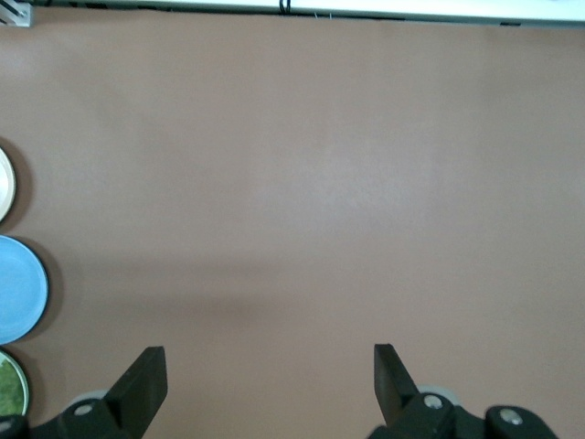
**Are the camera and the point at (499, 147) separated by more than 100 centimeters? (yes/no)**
no

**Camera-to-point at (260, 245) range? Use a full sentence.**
The distance between the lens and the point at (260, 245) is 65.3 centimeters.

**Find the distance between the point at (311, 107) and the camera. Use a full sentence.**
Along the camera's viewing axis, the point at (311, 107) is 64.9 centimeters out.

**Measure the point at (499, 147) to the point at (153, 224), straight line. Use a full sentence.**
The direct distance between the point at (499, 147) and the point at (153, 224) works out to 65.6 centimeters.

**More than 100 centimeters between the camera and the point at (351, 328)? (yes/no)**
no

